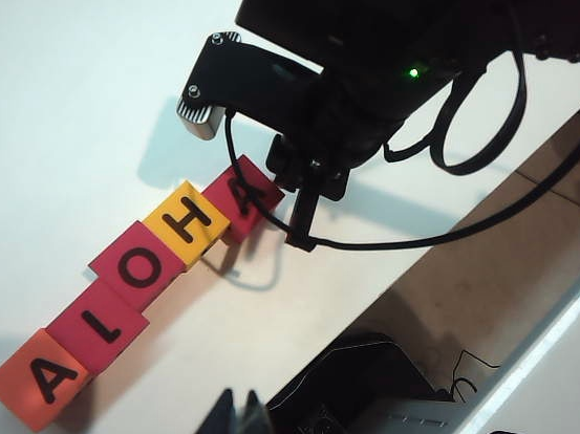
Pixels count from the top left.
Estimate depth: the surface at (347, 168). Answer: About 32.3 centimeters.
How much is the distance from the surface at (429, 367) to the surface at (36, 149)? Answer: It's about 113.0 centimeters.
If you stretched a string from the surface at (313, 198) straight to the surface at (431, 114), how long would it be? Answer: Close to 26.8 centimeters.
The surface at (429, 367) — depth? Answer: The surface at (429, 367) sits about 126.6 centimeters away.
Please tell me the depth of the surface at (9, 181) as seen from the camera. Answer: Roughly 41.0 centimeters.
Find the difference in distance from the camera, the surface at (40, 101) versus the surface at (313, 198). Answer: Close to 12.5 centimeters.
